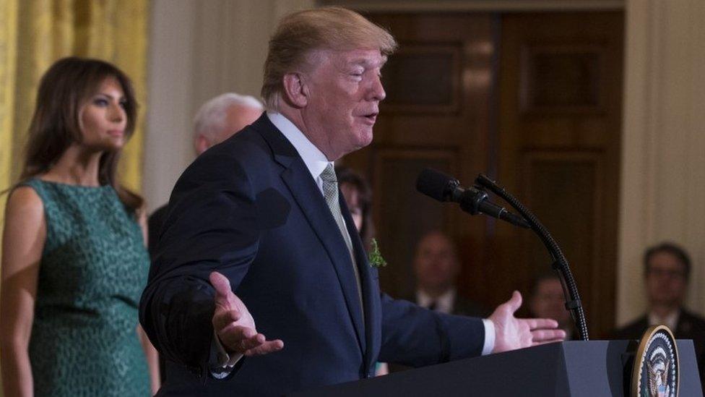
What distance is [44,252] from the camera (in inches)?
233

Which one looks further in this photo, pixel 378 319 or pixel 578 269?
pixel 578 269

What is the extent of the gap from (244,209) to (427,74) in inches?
332

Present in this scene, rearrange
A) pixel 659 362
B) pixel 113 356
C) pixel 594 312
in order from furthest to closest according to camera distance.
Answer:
pixel 594 312 → pixel 113 356 → pixel 659 362

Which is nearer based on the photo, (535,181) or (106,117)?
(106,117)

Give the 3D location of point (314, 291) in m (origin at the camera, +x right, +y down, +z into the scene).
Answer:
(-0.07, 0.17, 3.80)

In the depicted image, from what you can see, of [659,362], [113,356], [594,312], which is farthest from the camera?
[594,312]

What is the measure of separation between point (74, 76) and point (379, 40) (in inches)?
87.8

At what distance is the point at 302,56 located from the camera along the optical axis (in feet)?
13.9

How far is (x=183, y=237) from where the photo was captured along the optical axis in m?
3.56

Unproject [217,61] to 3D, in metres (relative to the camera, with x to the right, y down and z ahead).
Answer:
(-0.72, -0.73, 11.23)

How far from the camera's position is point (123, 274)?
6103 mm

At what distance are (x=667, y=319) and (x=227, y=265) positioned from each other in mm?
7384

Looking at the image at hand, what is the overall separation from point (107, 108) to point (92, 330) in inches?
28.6

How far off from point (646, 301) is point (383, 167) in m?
1.95

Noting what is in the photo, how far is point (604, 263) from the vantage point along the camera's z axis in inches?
464

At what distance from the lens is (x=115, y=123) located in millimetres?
6293

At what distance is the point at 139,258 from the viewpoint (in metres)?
6.29

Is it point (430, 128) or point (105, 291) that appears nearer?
point (105, 291)

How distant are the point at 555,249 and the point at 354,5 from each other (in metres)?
8.11

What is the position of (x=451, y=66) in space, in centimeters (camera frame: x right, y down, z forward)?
(57, -76, 1209)

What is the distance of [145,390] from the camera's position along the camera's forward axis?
20.4ft

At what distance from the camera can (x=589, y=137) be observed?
38.9 ft
